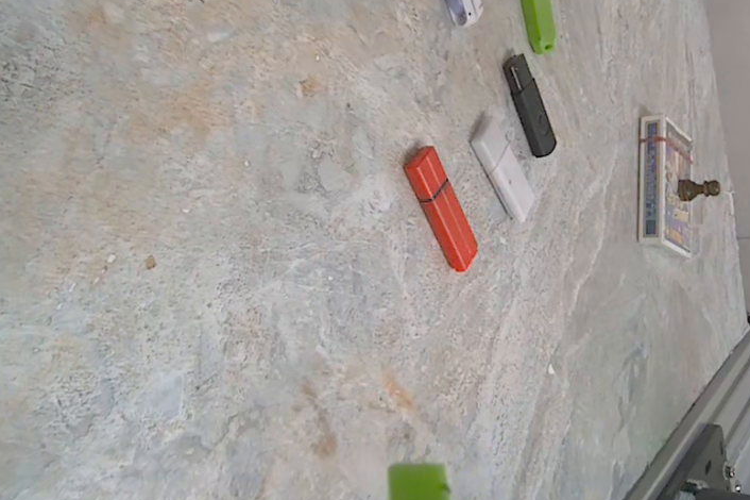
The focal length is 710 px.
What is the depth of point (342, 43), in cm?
27.4
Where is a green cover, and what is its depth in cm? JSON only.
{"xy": [420, 496], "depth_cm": 9.8}
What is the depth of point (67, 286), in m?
0.18
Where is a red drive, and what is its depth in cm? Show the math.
Pixel: (427, 172)
Opposite edges: (416, 152), (469, 267)
Size in the image = √((469 − 416)² + (267 − 152)²) = 127 px
True size ≈ 5.6 cm
Depth = focal length × true size / size in the image = 710 × 5.6 / 127 = 31.3 cm
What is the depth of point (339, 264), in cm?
26.4
